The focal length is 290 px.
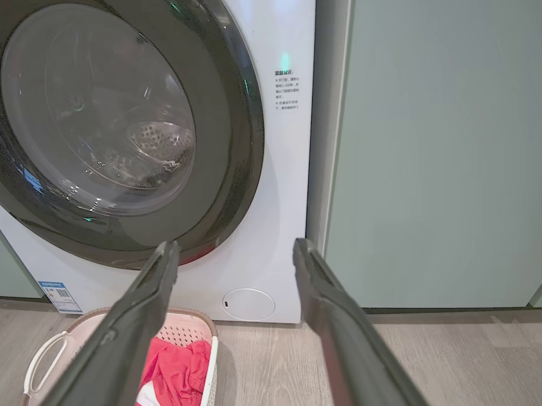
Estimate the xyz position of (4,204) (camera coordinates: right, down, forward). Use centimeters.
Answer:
(-44.7, 0.3, 41.4)

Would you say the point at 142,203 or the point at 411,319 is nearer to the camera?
the point at 142,203

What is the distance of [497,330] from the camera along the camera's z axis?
2.179 ft

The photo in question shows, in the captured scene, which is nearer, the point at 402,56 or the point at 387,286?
the point at 402,56

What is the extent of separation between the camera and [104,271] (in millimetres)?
547

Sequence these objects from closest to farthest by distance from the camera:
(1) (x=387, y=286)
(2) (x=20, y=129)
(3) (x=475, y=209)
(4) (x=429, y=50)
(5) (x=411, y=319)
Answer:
(4) (x=429, y=50), (2) (x=20, y=129), (3) (x=475, y=209), (1) (x=387, y=286), (5) (x=411, y=319)

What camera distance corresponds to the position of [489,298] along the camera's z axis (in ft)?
1.96

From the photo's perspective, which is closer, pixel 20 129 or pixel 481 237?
pixel 20 129

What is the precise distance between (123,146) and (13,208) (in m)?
0.22

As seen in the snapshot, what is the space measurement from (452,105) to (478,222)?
0.698 ft

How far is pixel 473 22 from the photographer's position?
332 mm

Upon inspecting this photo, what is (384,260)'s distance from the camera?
531mm

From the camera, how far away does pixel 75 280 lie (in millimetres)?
567

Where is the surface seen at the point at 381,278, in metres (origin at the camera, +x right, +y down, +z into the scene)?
(0.202, 0.143, 0.558)

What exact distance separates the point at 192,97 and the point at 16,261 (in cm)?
56.6

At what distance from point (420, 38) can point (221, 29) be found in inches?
8.86

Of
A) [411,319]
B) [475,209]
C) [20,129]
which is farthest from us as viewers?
[411,319]

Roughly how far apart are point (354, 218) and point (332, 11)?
293 millimetres

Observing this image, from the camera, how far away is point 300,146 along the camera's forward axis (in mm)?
401

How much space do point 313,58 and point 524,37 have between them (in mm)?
235

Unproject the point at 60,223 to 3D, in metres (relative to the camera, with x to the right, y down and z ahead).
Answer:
(-0.358, 0.036, 0.437)

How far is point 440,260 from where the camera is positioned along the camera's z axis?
21.00 inches

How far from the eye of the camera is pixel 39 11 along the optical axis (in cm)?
30.2
